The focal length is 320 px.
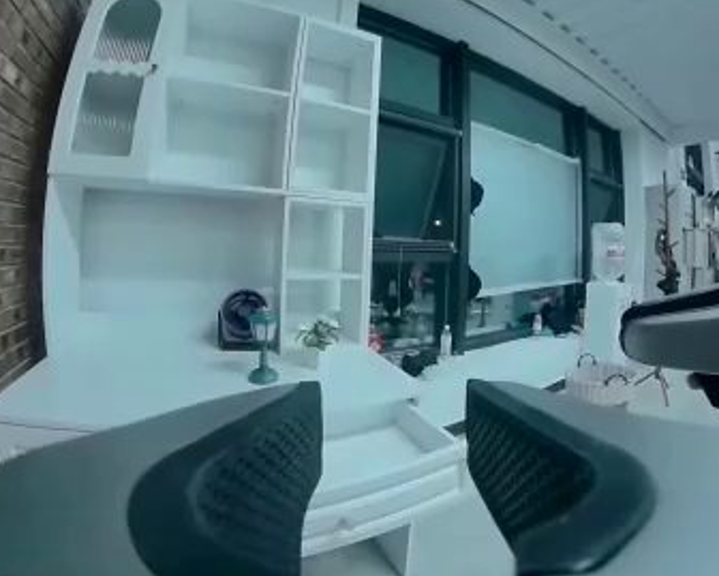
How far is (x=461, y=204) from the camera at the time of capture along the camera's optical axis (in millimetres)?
1959

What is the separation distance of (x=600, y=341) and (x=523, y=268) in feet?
2.745

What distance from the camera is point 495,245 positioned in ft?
7.314

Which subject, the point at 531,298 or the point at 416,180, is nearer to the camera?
the point at 416,180

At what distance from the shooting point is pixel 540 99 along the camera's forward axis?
233.5 centimetres

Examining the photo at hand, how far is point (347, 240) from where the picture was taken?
48.56 inches

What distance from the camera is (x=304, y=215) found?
1.290 m

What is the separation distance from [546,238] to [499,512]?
2923mm

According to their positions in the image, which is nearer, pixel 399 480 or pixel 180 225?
pixel 399 480

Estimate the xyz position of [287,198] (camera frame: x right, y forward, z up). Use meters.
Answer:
(-0.226, 0.968, 0.273)

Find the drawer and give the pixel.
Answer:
[379,467]

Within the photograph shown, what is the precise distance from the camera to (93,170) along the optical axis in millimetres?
727

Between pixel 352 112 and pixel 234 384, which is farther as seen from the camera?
pixel 352 112

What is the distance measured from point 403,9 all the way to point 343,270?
5.712 feet

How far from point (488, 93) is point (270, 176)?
6.529 ft

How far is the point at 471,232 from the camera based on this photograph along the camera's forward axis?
2.112m

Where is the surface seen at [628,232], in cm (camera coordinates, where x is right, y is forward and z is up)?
(303.0, 294.1, 51.0)

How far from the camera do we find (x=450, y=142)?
76.55 inches
